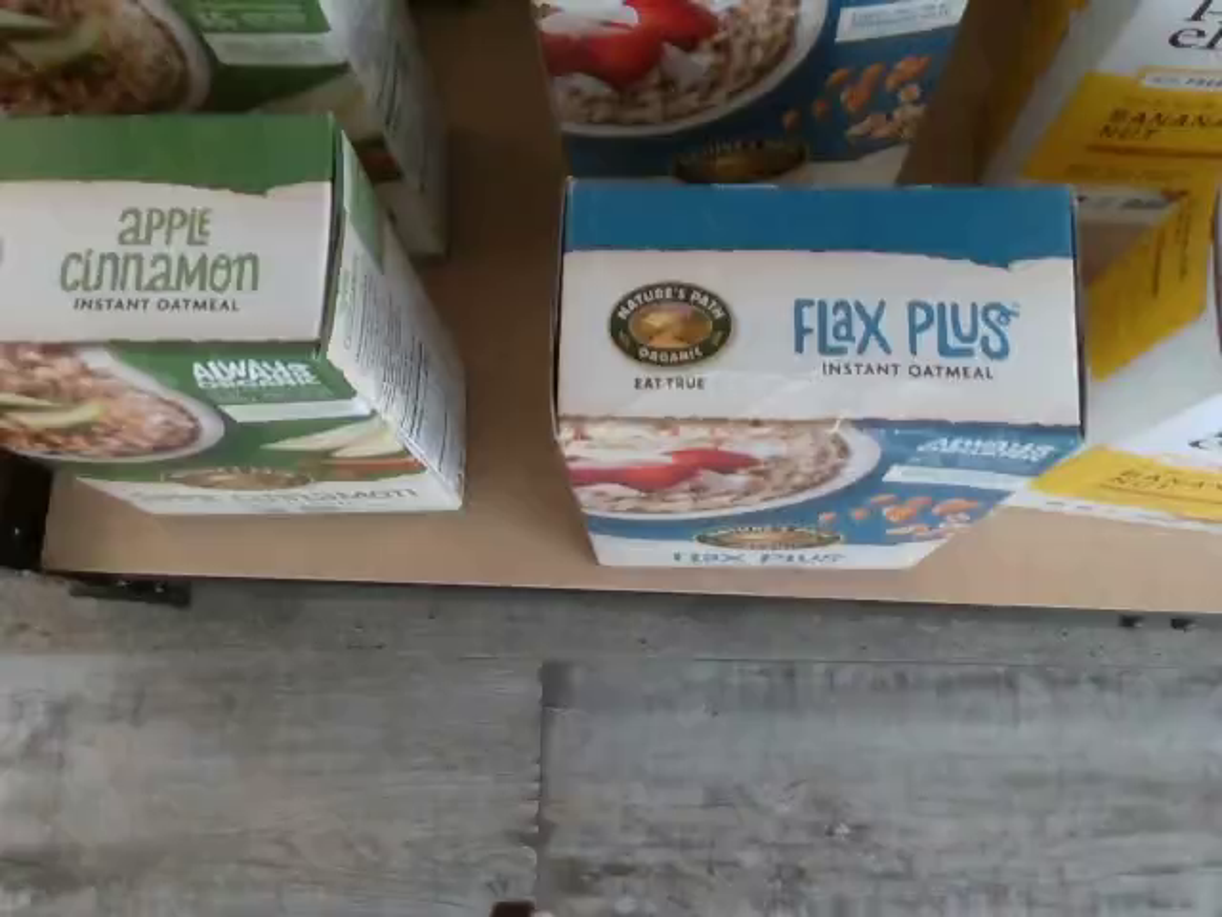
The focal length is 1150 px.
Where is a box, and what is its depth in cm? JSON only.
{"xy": [812, 377], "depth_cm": 27.1}
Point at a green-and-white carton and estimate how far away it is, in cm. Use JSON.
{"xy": [340, 58], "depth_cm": 34.7}
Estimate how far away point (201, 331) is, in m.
0.28
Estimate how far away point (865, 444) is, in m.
0.28
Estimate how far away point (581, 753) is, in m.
0.53
